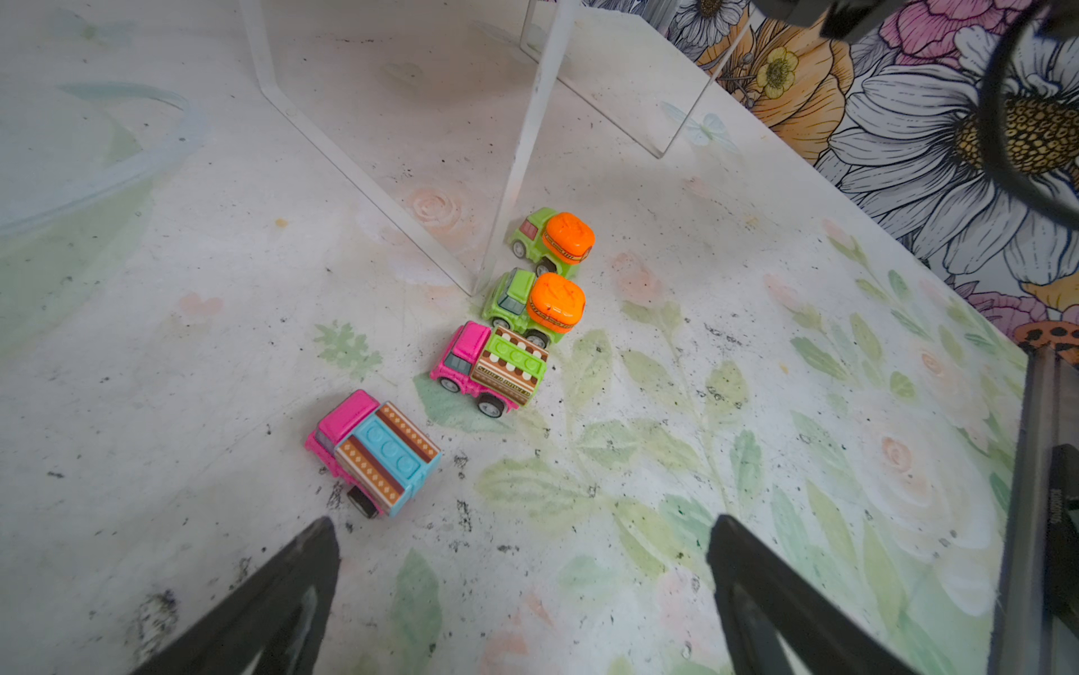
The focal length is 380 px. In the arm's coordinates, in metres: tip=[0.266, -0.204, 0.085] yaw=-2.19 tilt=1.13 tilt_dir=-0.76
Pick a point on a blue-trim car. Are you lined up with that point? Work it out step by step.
Blue-trim car: pixel (374, 453)
Spot straight below the gripper: (468, 576)
Gap right in the image ~ -0.042 m
Gap up in the image ~ 0.031 m
Image right, in the arm's axes = (cos(yaw), sin(yaw)) = (cos(-2.19), sin(-2.19)) = (-0.580, -0.814)
Image up, in the arm's axes = (-sin(yaw), cos(yaw)) = (0.814, -0.580)
Move = gap right * image right + gap up * image up = -0.042 * (-0.580, -0.814) + 0.031 * (0.814, -0.580) = (0.050, 0.016) m
Goal = tip + move = (0.266, -0.204) + (0.050, 0.016) = (0.316, -0.188) m
Length of the move = sqrt(0.050**2 + 0.016**2) = 0.052 m
Lined up (within 0.02 m)? 0.052 >= 0.02, so no
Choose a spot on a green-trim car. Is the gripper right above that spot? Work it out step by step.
Green-trim car: pixel (493, 369)
Spot straight below the gripper: (468, 576)
Gap right in the image ~ -0.001 m
Gap up in the image ~ 0.070 m
Image right, in the arm's axes = (cos(yaw), sin(yaw)) = (cos(-2.19), sin(-2.19)) = (-0.580, -0.814)
Image up, in the arm's axes = (-sin(yaw), cos(yaw)) = (0.814, -0.580)
Move = gap right * image right + gap up * image up = -0.001 * (-0.580, -0.814) + 0.070 * (0.814, -0.580) = (0.058, -0.040) m
Goal = tip + move = (0.266, -0.204) + (0.058, -0.040) = (0.324, -0.244) m
Length of the move = sqrt(0.058**2 + (-0.040)**2) = 0.070 m
Lined up (within 0.02 m)? 0.070 >= 0.02, so no
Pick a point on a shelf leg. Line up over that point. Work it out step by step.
Shelf leg: pixel (526, 147)
Spot straight below the gripper: (468, 576)
Gap right in the image ~ -0.006 m (as if seen from straight overhead; perspective puts the point's pixel right of the landing spot)
Gap up in the image ~ 0.129 m
Image right, in the arm's axes = (cos(yaw), sin(yaw)) = (cos(-2.19), sin(-2.19)) = (-0.580, -0.814)
Image up, in the arm's axes = (-sin(yaw), cos(yaw)) = (0.814, -0.580)
Move = gap right * image right + gap up * image up = -0.006 * (-0.580, -0.814) + 0.129 * (0.814, -0.580) = (0.108, -0.070) m
Goal = tip + move = (0.266, -0.204) + (0.108, -0.070) = (0.374, -0.274) m
Length of the move = sqrt(0.108**2 + (-0.070)**2) = 0.129 m
Lined up to begin with (within 0.02 m)? 0.129 >= 0.02, so no
